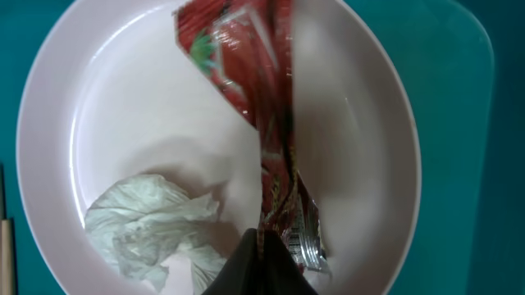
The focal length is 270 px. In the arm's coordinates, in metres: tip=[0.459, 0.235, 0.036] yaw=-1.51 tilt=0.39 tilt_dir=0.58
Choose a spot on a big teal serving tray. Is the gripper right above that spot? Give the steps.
Big teal serving tray: at (453, 43)
Going straight down, the gripper lands at: (273, 214)
Offset right in the image ~ 0.074 m
Offset up in the image ~ 0.076 m
Image right, in the arm's axes = (cos(yaw), sin(yaw)) = (cos(-1.51), sin(-1.51)) = (0.061, -0.998)
Image up, in the arm's axes = (-sin(yaw), cos(yaw)) = (0.998, 0.061)
Move = offset right * image right + offset up * image up = 0.074 * (0.061, -0.998) + 0.076 * (0.998, 0.061) = (0.080, -0.069) m
Goal = tip + move = (0.459, 0.235) + (0.080, -0.069) = (0.539, 0.166) m
Distance to move = sqrt(0.080**2 + (-0.069)**2) = 0.106 m
Lined up (within 0.02 m)? 0.106 >= 0.02, so no
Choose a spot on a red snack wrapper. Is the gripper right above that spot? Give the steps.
Red snack wrapper: at (234, 32)
Going straight down, the gripper lands at: (273, 214)
Offset right in the image ~ -0.015 m
Offset up in the image ~ 0.080 m
Image right, in the arm's axes = (cos(yaw), sin(yaw)) = (cos(-1.51), sin(-1.51)) = (0.061, -0.998)
Image up, in the arm's axes = (-sin(yaw), cos(yaw)) = (0.998, 0.061)
Move = offset right * image right + offset up * image up = -0.015 * (0.061, -0.998) + 0.080 * (0.998, 0.061) = (0.079, 0.020) m
Goal = tip + move = (0.459, 0.235) + (0.079, 0.020) = (0.538, 0.255) m
Distance to move = sqrt(0.079**2 + 0.020**2) = 0.081 m
Lined up (within 0.02 m)? 0.081 >= 0.02, so no
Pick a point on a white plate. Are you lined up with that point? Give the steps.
White plate: at (126, 115)
Going straight down, the gripper lands at: (273, 214)
Offset right in the image ~ -0.073 m
Offset up in the image ~ 0.046 m
Image right, in the arm's axes = (cos(yaw), sin(yaw)) = (cos(-1.51), sin(-1.51)) = (0.061, -0.998)
Image up, in the arm's axes = (-sin(yaw), cos(yaw)) = (0.998, 0.061)
Move = offset right * image right + offset up * image up = -0.073 * (0.061, -0.998) + 0.046 * (0.998, 0.061) = (0.041, 0.076) m
Goal = tip + move = (0.459, 0.235) + (0.041, 0.076) = (0.500, 0.311) m
Distance to move = sqrt(0.041**2 + 0.076**2) = 0.086 m
Lined up (within 0.02 m)? 0.086 >= 0.02, so no
